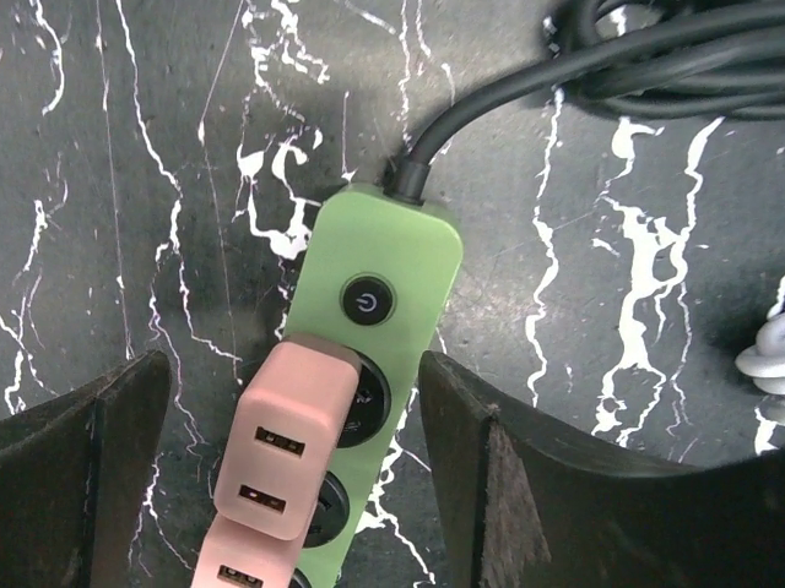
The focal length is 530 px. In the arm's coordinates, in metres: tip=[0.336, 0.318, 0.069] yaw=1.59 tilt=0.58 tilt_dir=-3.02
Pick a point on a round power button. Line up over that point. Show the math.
Round power button: at (366, 293)
Where the gripper would land: (290, 362)
Offset right in the image ≈ 0.021 m
Offset up in the image ≈ 0.015 m
Image right, in the arm's axes = (cos(yaw), sin(yaw)) = (cos(1.59), sin(1.59)) = (-0.019, 1.000)
Image up, in the arm's axes = (-sin(yaw), cos(yaw)) = (-1.000, -0.019)
Move = offset right · image right + offset up · image up = 0.021 · (-0.019, 1.000) + 0.015 · (-1.000, -0.019) = (-0.015, 0.021) m
Goal = tip + move = (0.336, 0.318) + (-0.015, 0.021) = (0.321, 0.339) m
Distance to move = √((-0.015)² + 0.021²) = 0.026 m
Lined up before moving (within 0.02 m)? 0.026 ≥ 0.02, so no
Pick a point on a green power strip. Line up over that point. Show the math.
Green power strip: at (384, 251)
Where the gripper would land: (290, 362)
Offset right in the image ≈ 0.027 m
Offset up in the image ≈ 0.027 m
Image right, in the arm's axes = (cos(yaw), sin(yaw)) = (cos(1.59), sin(1.59)) = (-0.019, 1.000)
Image up, in the arm's axes = (-sin(yaw), cos(yaw)) = (-1.000, -0.019)
Move = offset right · image right + offset up · image up = 0.027 · (-0.019, 1.000) + 0.027 · (-1.000, -0.019) = (-0.028, 0.026) m
Goal = tip + move = (0.336, 0.318) + (-0.028, 0.026) = (0.308, 0.344) m
Distance to move = √((-0.028)² + 0.026²) = 0.038 m
Lined up before moving (within 0.02 m)? 0.038 ≥ 0.02, so no
